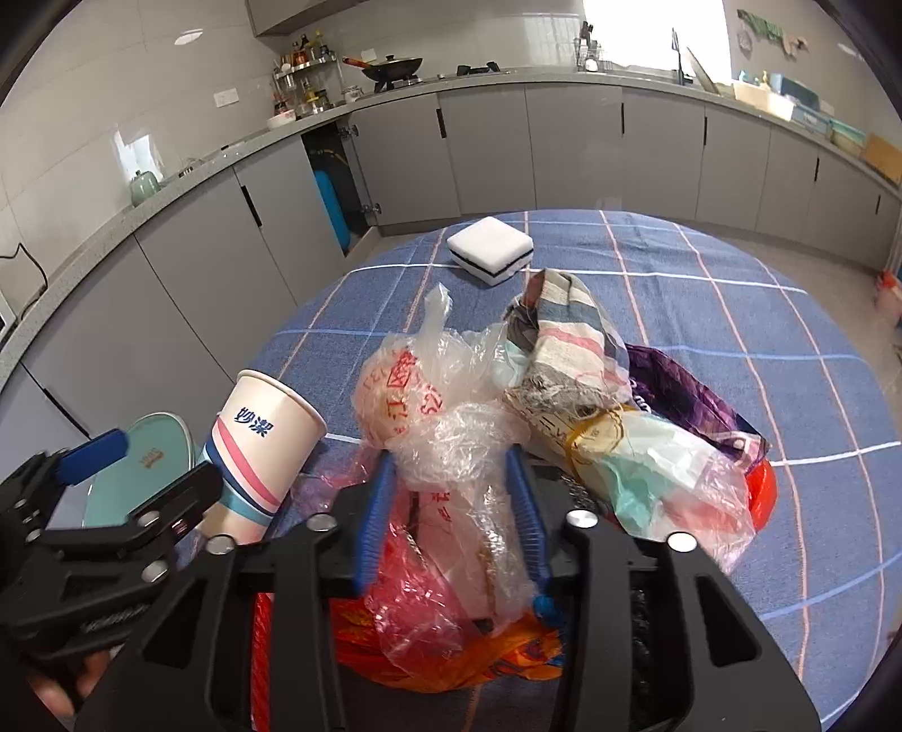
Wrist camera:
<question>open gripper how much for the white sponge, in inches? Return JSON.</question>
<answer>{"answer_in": 2.5}</answer>
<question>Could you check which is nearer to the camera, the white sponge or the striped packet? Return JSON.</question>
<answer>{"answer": "striped packet"}</answer>
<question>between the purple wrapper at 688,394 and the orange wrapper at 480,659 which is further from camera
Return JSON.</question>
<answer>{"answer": "purple wrapper"}</answer>
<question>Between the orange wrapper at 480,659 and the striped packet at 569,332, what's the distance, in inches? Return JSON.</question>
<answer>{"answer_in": 5.3}</answer>
